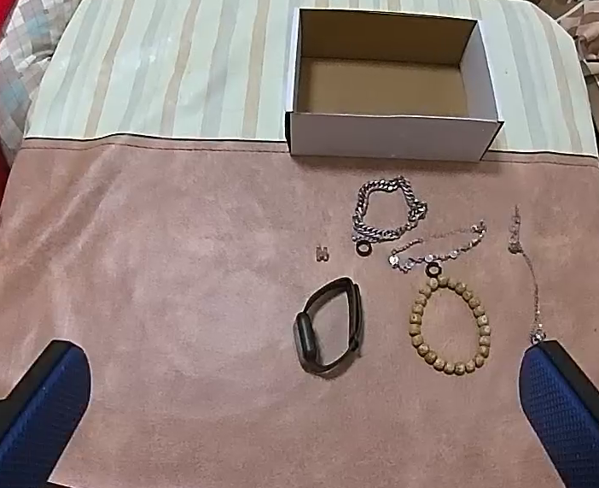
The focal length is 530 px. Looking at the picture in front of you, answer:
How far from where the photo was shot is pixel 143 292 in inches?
16.43

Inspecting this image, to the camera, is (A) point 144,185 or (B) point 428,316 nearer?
(B) point 428,316

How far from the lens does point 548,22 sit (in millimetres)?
511

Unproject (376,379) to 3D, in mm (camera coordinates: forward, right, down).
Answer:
(394, 59, 105)

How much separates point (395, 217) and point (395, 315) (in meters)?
0.085

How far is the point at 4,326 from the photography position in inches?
15.78

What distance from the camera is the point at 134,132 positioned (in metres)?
0.468

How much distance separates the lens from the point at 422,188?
45.0 centimetres

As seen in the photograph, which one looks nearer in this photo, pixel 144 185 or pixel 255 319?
pixel 255 319

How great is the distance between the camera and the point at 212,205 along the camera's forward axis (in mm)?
445

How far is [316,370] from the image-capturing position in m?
0.396

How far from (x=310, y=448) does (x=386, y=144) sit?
25.8 centimetres

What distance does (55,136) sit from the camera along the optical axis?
46.8 centimetres

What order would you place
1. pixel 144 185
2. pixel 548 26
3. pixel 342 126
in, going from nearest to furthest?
pixel 342 126 → pixel 144 185 → pixel 548 26

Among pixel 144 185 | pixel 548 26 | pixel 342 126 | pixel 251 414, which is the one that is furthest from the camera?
pixel 548 26

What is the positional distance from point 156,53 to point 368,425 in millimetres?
407

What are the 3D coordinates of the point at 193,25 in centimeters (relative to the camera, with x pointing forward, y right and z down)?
(51.5, -11.4, -23.1)

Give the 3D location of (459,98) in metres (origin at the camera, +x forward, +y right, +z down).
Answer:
(0.481, 0.157, -0.140)

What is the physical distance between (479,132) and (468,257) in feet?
0.349

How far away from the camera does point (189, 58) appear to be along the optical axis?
1.636ft

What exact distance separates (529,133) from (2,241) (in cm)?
51.4

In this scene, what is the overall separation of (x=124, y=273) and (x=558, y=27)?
0.526m

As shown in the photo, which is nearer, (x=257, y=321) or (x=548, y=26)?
(x=257, y=321)
